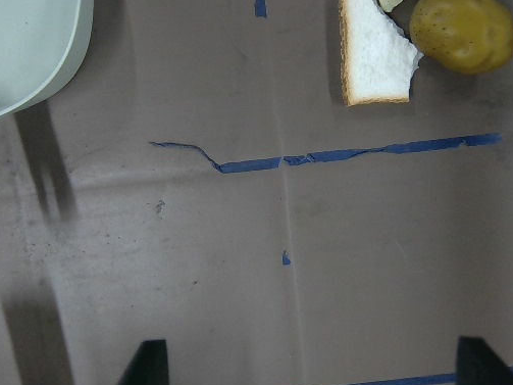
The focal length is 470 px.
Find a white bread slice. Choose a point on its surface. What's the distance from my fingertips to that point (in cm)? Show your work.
Where the fingertips would meet: pixel (310, 349), depth: about 16.0 cm
White bread slice: pixel (380, 58), depth: about 42.6 cm
Ahead = object depth - fingertip depth = 42.6 - 16.0 = 26.6 cm
Right of the fingertips: about 8.3 cm
Down from the fingertips: about -16.5 cm
Distance = sqrt(ahead^2 + right^2 + down^2) = sqrt(26.6^2 + 8.3^2 + (-16.5)^2) = 32.4 cm
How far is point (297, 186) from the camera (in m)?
0.456
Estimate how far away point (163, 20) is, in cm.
43.6
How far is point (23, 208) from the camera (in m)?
0.458
